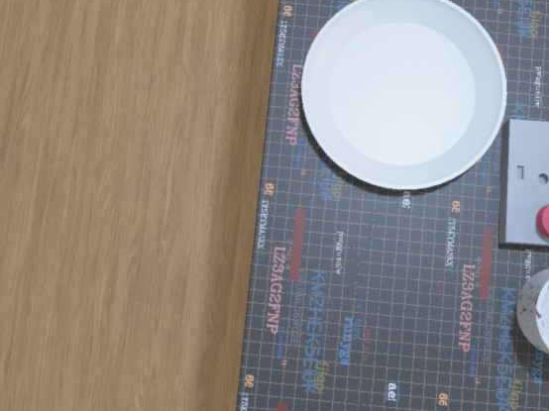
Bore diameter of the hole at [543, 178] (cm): 1.1
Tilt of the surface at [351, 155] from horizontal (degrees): 34
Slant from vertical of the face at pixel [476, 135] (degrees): 55
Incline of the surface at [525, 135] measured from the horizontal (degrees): 0
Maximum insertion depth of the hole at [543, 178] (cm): 0.9
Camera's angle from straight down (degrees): 7
